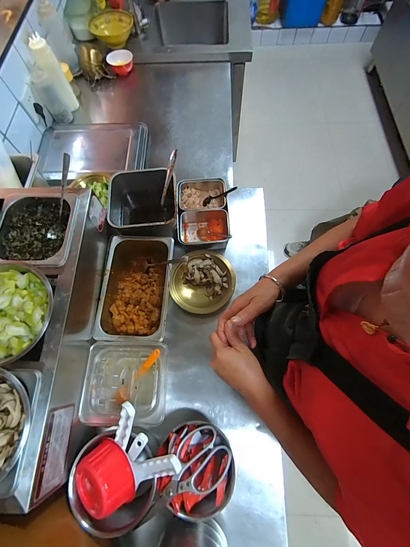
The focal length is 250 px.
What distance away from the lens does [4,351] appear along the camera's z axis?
0.438 meters

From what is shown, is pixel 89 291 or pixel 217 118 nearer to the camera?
pixel 89 291

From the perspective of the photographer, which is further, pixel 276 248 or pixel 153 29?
pixel 276 248

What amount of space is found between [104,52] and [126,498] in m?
1.493

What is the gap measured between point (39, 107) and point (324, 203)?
1.609 meters

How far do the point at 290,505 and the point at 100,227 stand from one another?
150.6 centimetres

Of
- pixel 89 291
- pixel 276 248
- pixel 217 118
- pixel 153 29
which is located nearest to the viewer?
pixel 89 291

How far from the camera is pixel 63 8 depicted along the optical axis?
1055mm

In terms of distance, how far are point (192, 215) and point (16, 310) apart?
49.7cm

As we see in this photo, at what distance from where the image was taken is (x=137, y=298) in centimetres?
63.1

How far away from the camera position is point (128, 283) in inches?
26.53

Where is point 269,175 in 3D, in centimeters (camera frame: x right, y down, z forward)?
(45.5, -68.9, 179.2)

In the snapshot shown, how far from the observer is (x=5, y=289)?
448 mm

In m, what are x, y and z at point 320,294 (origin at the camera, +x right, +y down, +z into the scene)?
(0.150, 0.028, 0.332)

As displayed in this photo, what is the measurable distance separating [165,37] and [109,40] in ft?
1.141

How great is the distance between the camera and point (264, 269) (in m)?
0.712

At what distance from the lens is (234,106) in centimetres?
127.0

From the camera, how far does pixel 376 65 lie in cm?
203.4

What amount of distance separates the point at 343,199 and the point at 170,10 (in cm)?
139.7

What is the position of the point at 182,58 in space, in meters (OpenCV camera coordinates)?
(-0.098, -0.925, 1.096)

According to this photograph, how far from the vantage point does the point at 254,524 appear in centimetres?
52.0

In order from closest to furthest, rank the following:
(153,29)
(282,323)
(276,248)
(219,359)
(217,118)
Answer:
(219,359)
(282,323)
(217,118)
(153,29)
(276,248)

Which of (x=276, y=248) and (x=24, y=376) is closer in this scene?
(x=24, y=376)
